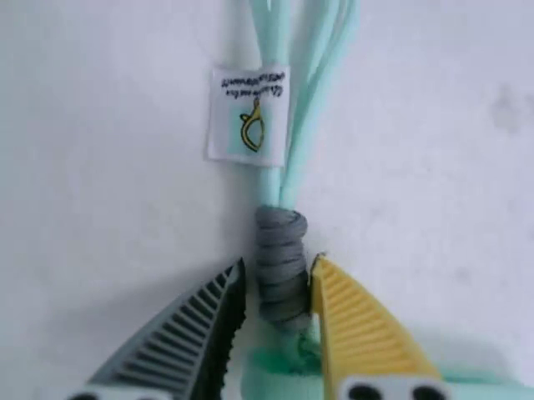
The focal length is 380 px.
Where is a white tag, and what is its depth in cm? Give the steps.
Position in the image: (249, 99)
Opposite edges: (246, 162), (251, 71)
Apparent span = √((251 − 246)² + (162 − 71)²) = 91 px
Physical span ≈ 3.2 cm
Depth = focal length × physical span / apparent span = 380 × 3.2 / 91 = 13.4 cm
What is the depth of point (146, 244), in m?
0.124
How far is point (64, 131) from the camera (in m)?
0.117
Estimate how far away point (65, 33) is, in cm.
11.6
